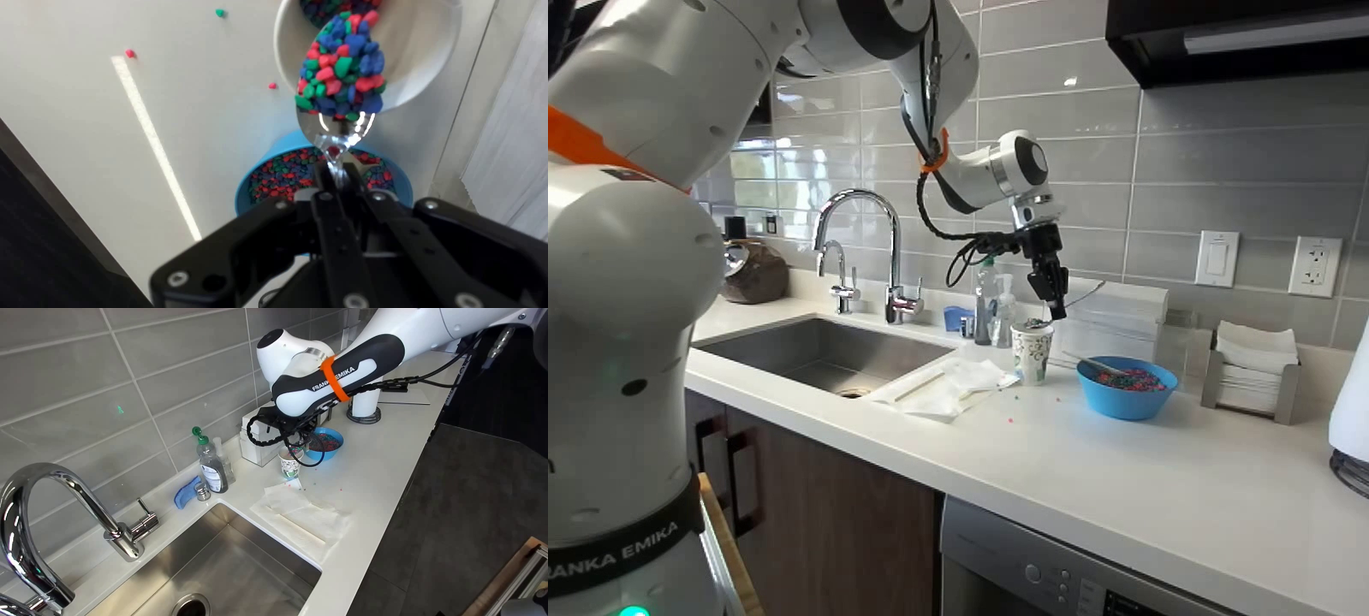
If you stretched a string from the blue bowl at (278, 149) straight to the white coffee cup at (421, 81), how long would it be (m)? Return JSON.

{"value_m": 0.141}

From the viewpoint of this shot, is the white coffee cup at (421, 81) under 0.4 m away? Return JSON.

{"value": true}

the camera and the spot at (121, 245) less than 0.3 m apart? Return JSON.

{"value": false}

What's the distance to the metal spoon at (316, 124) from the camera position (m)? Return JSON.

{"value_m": 0.159}

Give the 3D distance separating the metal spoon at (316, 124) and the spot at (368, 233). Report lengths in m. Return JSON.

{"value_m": 0.060}

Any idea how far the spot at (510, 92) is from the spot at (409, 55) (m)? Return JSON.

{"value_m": 0.153}

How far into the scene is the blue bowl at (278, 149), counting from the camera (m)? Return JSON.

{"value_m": 0.281}

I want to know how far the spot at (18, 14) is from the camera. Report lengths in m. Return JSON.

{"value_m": 0.267}

